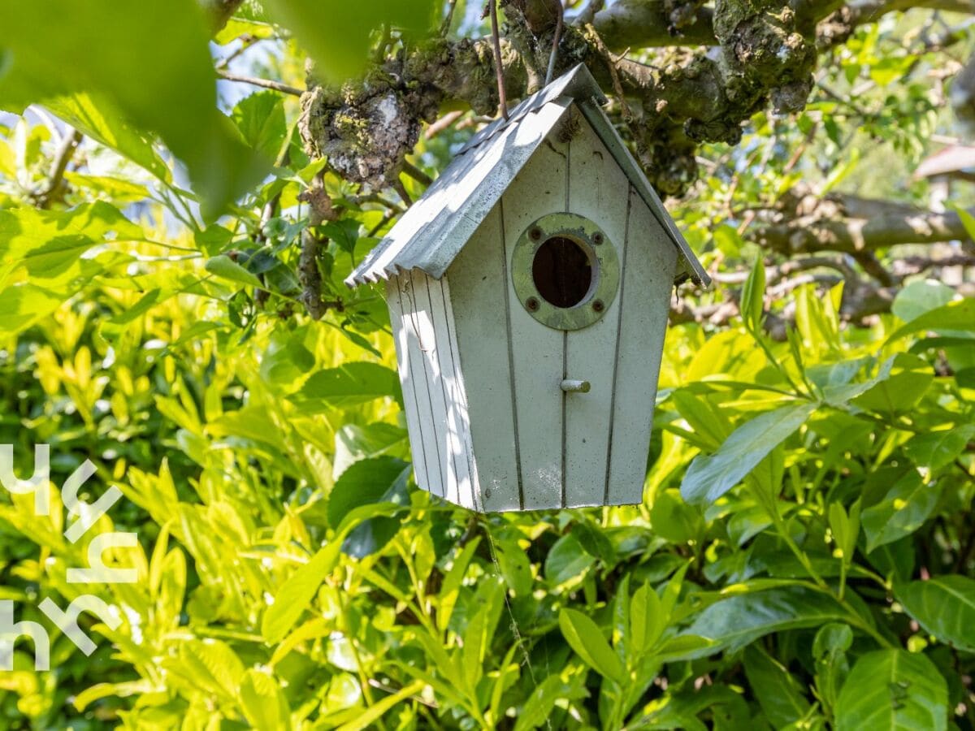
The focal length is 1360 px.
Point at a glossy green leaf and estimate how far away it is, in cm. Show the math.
Location: (762, 615)
Edges: (684, 633), (834, 601)
Span in the image = √((834 - 684)² + (633 - 601)²) = 153 px
Real span ≈ 10.5 cm
Depth = focal length · real span / span in the image = 1360 · 10.5 / 153 = 93.3 cm
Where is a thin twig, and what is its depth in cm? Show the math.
Location: (260, 83)
Edges: (216, 72), (303, 92)
Span in the image = √((303 - 216)² + (92 - 72)²) = 89 px
Real span ≈ 5.7 cm
Depth = focal length · real span / span in the image = 1360 · 5.7 / 89 = 87.1 cm
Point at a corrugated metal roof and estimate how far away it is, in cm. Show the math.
Location: (494, 175)
Edges: (345, 281), (614, 131)
Span in the image = √((614 - 345)² + (281 - 131)²) = 308 px
Real span ≈ 16.4 cm
Depth = focal length · real span / span in the image = 1360 · 16.4 / 308 = 72.4 cm
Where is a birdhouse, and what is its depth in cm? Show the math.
Location: (533, 311)
Edges: (513, 506), (556, 81)
Span in the image = √((556 - 513)² + (506 - 81)²) = 427 px
Real span ≈ 23.7 cm
Depth = focal length · real span / span in the image = 1360 · 23.7 / 427 = 75.5 cm
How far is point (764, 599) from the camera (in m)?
0.94
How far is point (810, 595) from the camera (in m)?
0.95
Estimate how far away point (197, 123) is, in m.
0.36
